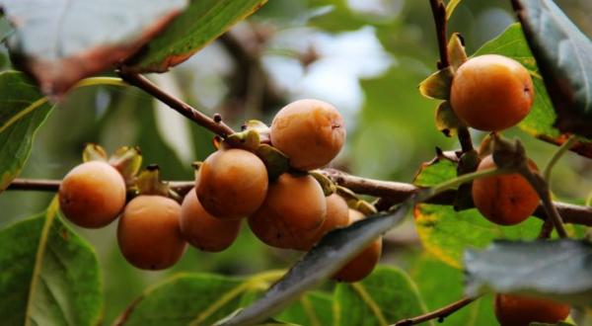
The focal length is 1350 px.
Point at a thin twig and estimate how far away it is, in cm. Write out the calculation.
Pixel: (176, 103)
Opposite edges: (118, 70), (229, 134)
Span in pixels = sqrt((229 - 118)^2 + (134 - 70)^2) = 128 px
Real span: about 3.7 cm
Distance from the camera = focal length * real span / span in pixels = 1350 * 3.7 / 128 = 39.0 cm
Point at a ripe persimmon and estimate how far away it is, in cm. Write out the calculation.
Pixel: (491, 92)
Opposite edges: (450, 94), (534, 92)
Span in pixels = sqrt((534 - 450)^2 + (94 - 92)^2) = 84 px
Real span: about 2.4 cm
Distance from the camera = focal length * real span / span in pixels = 1350 * 2.4 / 84 = 38.6 cm
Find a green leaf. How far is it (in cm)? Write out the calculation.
Pixel: (459, 224)
Opposite edges: (419, 203), (533, 238)
Span in pixels = sqrt((533 - 419)^2 + (238 - 203)^2) = 119 px
Real span: about 4.4 cm
Distance from the camera = focal length * real span / span in pixels = 1350 * 4.4 / 119 = 49.9 cm
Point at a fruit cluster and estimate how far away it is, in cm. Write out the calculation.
Pixel: (225, 195)
Opposite edges: (62, 209), (349, 201)
Span in pixels = sqrt((349 - 62)^2 + (209 - 201)^2) = 287 px
Real span: about 8.6 cm
Distance from the camera = focal length * real span / span in pixels = 1350 * 8.6 / 287 = 40.5 cm
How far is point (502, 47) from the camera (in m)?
0.457
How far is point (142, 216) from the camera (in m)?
0.426
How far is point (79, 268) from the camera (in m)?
0.500
